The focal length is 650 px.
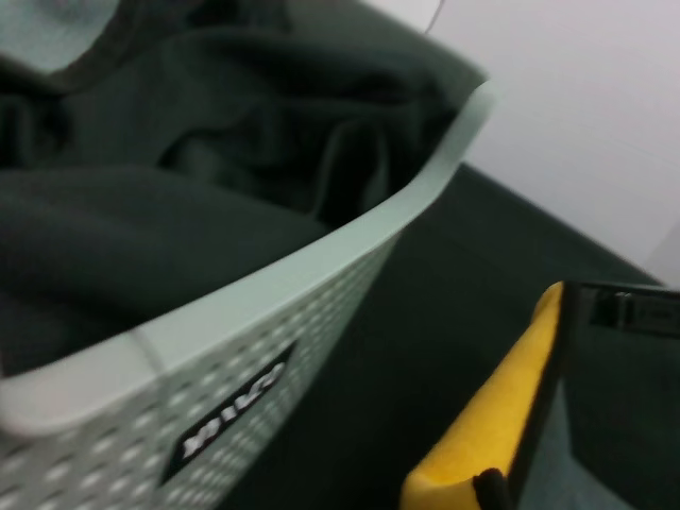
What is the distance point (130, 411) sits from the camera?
4.55 inches

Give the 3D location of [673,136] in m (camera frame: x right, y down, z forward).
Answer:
(0.405, -0.145, 0.780)

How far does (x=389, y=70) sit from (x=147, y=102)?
102 mm

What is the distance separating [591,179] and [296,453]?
0.657 metres

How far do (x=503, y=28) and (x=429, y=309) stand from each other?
0.475 meters

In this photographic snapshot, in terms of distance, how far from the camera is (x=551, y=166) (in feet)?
2.748

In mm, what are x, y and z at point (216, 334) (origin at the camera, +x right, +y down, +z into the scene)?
(-20, 13, 110)

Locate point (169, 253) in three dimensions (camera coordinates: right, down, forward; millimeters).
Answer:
(-30, -1, 119)

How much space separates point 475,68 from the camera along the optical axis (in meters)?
0.286

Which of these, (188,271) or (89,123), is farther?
(89,123)

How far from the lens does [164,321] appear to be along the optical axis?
10.7 centimetres

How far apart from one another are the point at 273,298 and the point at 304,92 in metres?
0.133

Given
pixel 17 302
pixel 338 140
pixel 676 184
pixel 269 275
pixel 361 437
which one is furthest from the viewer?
pixel 676 184

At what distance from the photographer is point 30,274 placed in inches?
3.86

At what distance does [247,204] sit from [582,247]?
2.294 ft

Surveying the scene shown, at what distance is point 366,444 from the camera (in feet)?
1.065

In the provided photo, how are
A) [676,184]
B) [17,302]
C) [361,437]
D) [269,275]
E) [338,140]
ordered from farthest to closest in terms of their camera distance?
1. [676,184]
2. [361,437]
3. [338,140]
4. [269,275]
5. [17,302]

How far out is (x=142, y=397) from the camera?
0.382ft

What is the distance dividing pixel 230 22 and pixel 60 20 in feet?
0.269

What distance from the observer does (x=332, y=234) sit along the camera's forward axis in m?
0.164

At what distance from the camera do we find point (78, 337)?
0.336ft

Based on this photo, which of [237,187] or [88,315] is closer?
[88,315]
